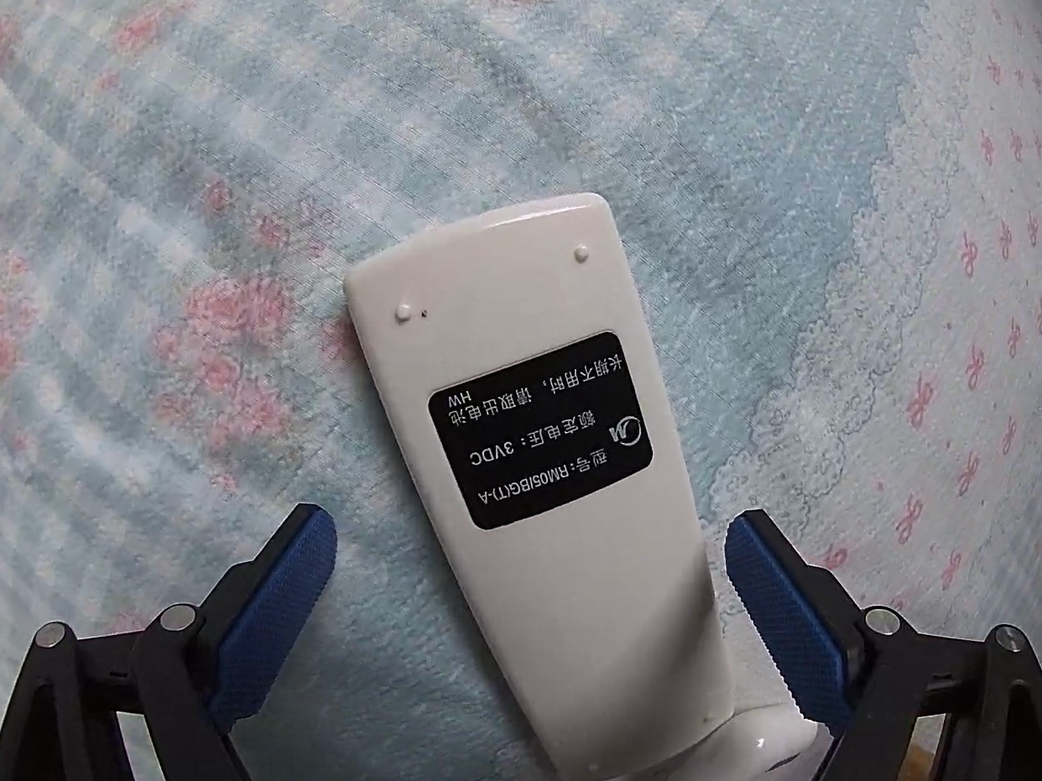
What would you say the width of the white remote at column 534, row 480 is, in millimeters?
Around 48 millimeters across.
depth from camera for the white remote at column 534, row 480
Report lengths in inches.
Roughly 3.5 inches from the viewpoint.
